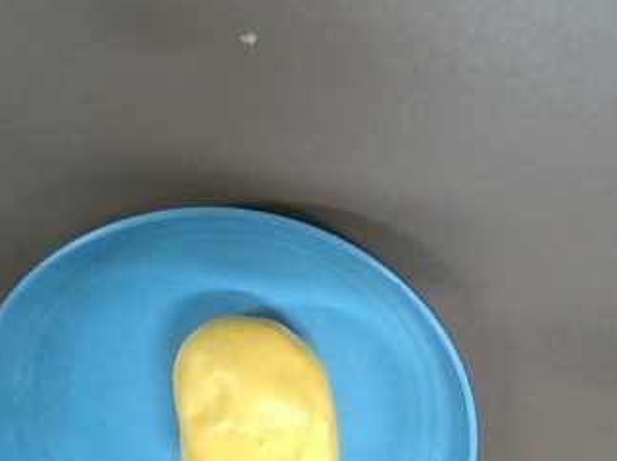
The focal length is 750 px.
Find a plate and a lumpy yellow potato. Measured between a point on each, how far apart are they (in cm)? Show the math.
Plate: at (74, 365), depth ≈ 30.0 cm
Lumpy yellow potato: at (252, 394), depth ≈ 25.6 cm
Offset in the image plane ≈ 7.8 cm
Depth offset = 30.0 - 25.6 = 4.4 cm
Distance = √(offset in the image plane² + depth offset²) = √(7.8² + 4.4²) = 9.0 cm
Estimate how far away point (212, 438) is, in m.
0.26
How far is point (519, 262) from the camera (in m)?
0.29
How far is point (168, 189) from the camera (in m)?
0.28
